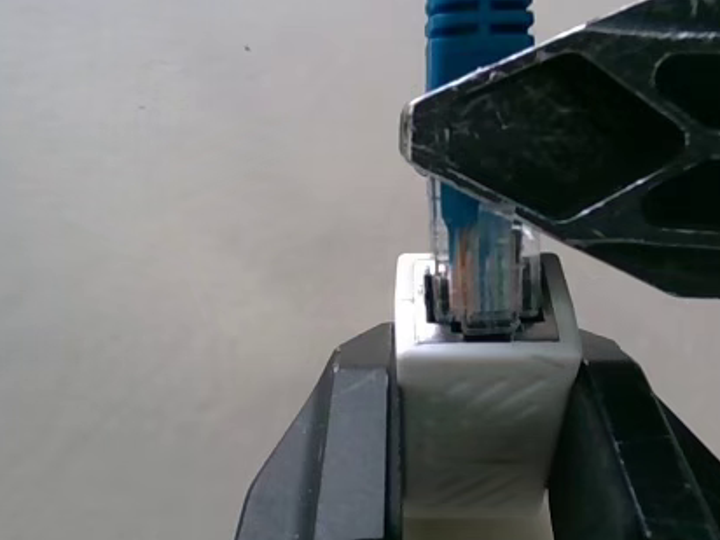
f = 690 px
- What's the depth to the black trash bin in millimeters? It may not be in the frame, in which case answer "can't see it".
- can't see it
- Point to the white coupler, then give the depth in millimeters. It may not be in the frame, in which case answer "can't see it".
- [481, 432], 79 mm
